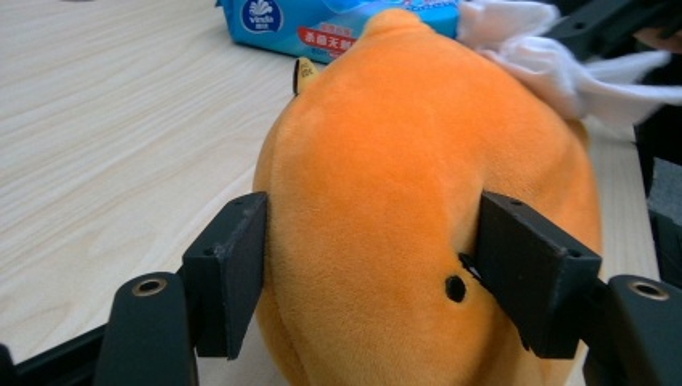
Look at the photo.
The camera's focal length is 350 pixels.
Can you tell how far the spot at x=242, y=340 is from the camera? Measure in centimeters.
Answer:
7.5 centimeters
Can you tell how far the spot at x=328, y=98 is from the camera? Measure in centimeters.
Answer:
9.1 centimeters
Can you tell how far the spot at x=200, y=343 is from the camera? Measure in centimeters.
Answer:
6.9 centimeters
